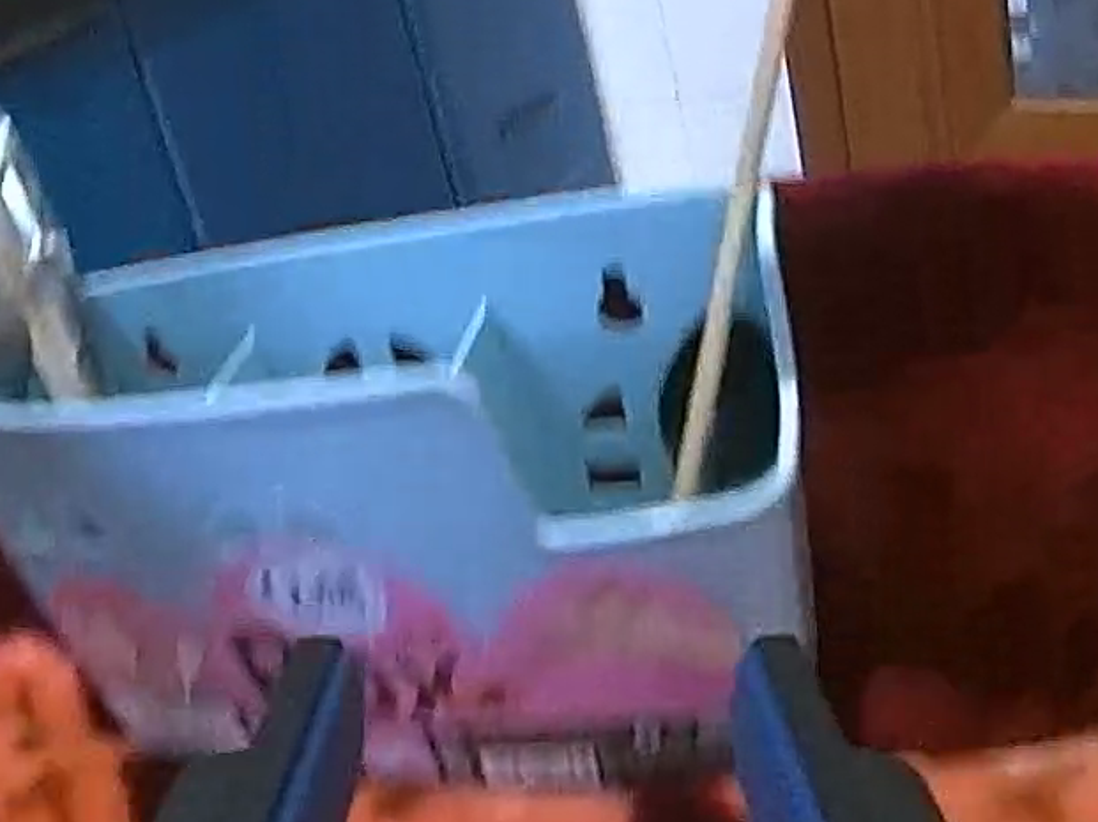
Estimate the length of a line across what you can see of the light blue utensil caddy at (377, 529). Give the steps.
True span ≈ 12.6 cm
Edges: (334, 232), (414, 778)
Span in the image = sqrt((414 - 334)^2 + (778 - 232)^2) = 552 px
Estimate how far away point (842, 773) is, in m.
0.093
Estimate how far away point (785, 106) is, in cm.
142.7
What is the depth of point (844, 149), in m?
1.427
